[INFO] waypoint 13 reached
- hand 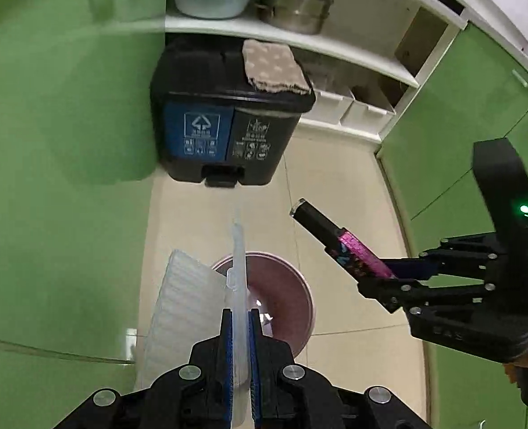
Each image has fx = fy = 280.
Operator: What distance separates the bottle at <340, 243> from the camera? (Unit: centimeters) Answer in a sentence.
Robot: I'd say 21.9 cm.
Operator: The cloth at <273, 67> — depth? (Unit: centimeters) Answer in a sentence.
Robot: That's 64.2 cm.
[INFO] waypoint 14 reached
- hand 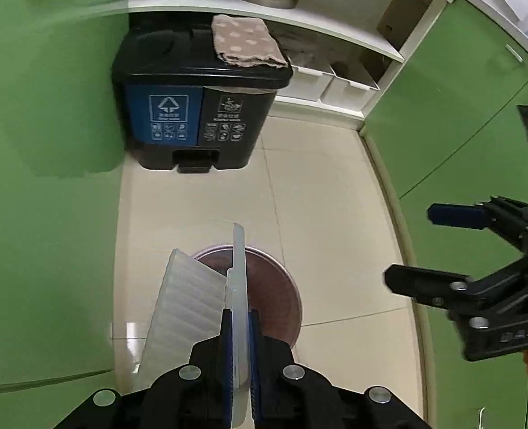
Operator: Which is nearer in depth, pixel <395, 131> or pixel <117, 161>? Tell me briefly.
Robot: Should be pixel <117, 161>.
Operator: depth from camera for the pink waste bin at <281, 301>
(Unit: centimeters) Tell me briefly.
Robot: Somewhere near 44.8 cm.
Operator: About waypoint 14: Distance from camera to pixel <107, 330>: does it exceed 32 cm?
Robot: Yes
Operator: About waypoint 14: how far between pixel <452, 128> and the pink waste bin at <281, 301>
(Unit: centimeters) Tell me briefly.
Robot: Around 70.9 cm, point to point.
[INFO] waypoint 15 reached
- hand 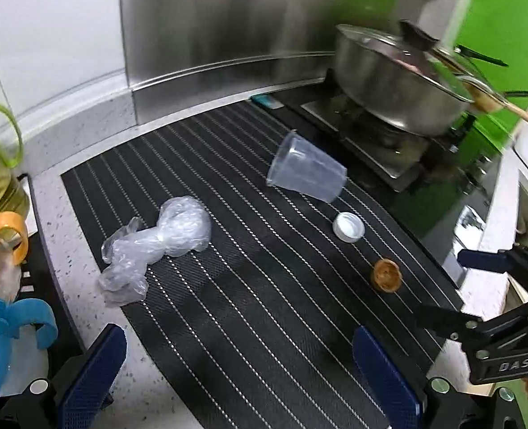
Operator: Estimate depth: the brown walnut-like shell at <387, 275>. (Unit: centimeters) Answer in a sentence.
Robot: I'd say 25.6 cm.
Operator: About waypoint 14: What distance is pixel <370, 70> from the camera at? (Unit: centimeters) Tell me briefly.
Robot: Estimated at 102.1 cm.
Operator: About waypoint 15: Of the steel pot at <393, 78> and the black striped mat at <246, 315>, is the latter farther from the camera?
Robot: No
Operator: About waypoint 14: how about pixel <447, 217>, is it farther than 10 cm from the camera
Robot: Yes
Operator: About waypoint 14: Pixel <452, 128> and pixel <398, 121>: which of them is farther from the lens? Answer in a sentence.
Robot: Pixel <398, 121> is more distant.
